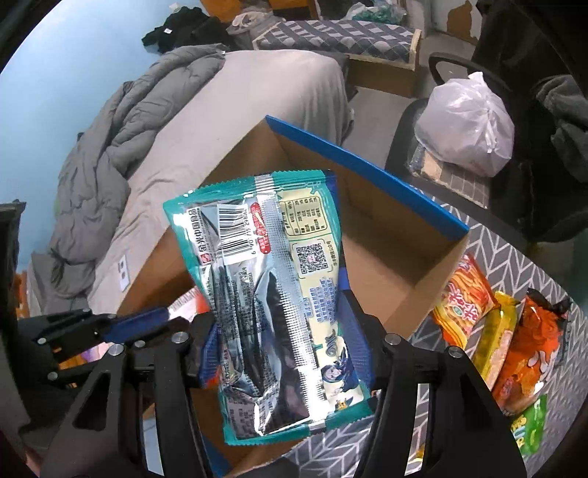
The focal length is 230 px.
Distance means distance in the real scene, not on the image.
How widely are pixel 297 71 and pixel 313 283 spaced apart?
0.991 meters

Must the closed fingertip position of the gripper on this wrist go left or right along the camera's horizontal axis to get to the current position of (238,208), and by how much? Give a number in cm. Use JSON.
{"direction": "left", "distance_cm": 2.4}

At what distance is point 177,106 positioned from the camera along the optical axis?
94.8cm

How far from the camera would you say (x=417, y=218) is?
0.547 feet

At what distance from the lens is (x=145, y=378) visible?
6.0 cm

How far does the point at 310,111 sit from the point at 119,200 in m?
0.946

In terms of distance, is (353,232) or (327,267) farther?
(353,232)

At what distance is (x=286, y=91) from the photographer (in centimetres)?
75.3

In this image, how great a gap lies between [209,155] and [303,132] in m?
0.677

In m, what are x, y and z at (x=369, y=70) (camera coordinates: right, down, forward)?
(0.519, -1.023, 1.032)

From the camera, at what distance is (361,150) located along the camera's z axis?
107.7cm

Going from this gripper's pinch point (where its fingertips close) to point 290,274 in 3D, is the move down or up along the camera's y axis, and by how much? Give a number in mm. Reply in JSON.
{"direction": "up", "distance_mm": 20}

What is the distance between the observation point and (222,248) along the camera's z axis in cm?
10.1

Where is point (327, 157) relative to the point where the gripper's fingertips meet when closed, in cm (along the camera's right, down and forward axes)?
(3.9, -11.2, 7.3)

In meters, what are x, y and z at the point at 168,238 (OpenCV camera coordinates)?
(-0.125, -0.001, 0.221)

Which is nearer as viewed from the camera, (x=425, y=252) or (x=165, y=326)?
(x=165, y=326)

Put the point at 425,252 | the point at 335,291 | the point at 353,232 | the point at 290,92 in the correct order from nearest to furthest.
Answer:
the point at 335,291, the point at 425,252, the point at 353,232, the point at 290,92

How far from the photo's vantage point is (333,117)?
93.5cm

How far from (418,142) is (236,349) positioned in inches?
23.39

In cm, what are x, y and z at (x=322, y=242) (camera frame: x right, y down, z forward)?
(2.0, 0.2, 11.7)

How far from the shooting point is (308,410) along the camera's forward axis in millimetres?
82

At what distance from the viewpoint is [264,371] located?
0.293 feet

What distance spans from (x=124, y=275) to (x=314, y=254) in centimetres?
92.4

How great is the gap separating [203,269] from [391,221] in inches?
7.52

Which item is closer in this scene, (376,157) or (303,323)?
(303,323)

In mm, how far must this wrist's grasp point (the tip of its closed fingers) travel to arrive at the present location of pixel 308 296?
28

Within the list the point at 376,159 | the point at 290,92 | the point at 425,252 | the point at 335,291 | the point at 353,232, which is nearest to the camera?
the point at 335,291
